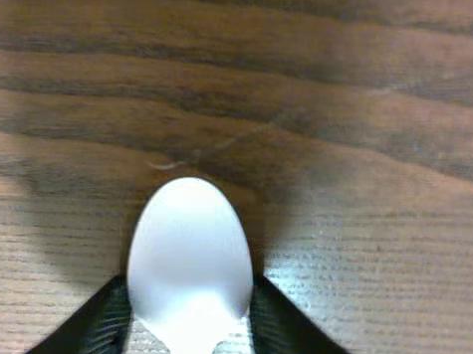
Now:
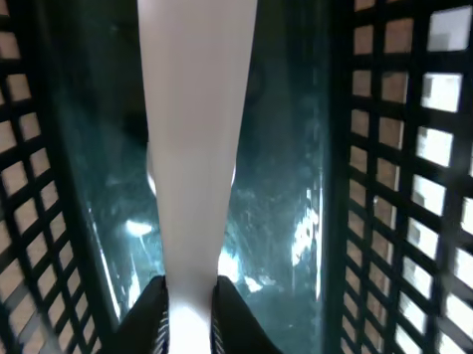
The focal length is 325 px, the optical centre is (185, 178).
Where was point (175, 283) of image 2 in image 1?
moved
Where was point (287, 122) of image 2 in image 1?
out of view
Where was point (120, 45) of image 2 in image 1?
out of view
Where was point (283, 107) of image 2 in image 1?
out of view
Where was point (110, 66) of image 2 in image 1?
out of view
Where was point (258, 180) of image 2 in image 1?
out of view
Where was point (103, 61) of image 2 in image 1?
out of view
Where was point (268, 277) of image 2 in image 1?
out of view
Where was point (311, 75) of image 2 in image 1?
out of view
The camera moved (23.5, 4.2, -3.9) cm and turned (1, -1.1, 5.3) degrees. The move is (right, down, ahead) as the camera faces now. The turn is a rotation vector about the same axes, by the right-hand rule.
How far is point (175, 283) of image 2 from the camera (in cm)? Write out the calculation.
Match in image 1: it moved, so can't triangulate
Depth by eye ≈ 8.4 cm
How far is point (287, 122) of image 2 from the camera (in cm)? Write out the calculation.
Match in image 1: out of view, so can't triangulate
Depth by eye ≈ 12.2 cm
